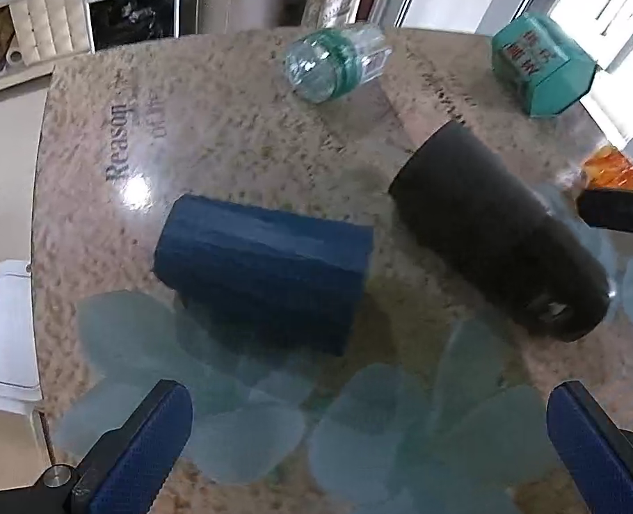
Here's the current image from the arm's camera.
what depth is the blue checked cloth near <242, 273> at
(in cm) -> Blue checked cloth not found.
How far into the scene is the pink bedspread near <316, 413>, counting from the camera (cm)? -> Not found.
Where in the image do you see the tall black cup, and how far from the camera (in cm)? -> <497, 239>, 26.4 cm
